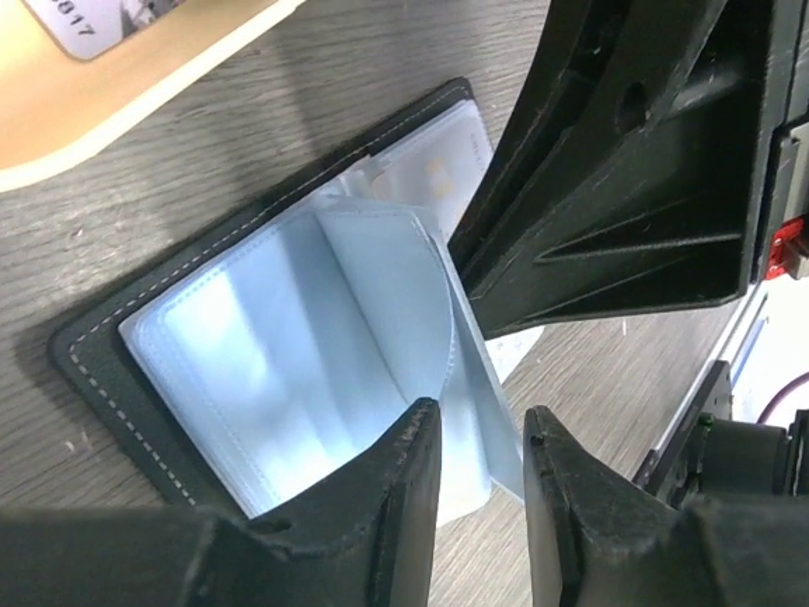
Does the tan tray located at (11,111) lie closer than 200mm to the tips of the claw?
Yes

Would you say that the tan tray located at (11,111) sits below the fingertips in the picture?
No

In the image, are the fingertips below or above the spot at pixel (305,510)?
Above

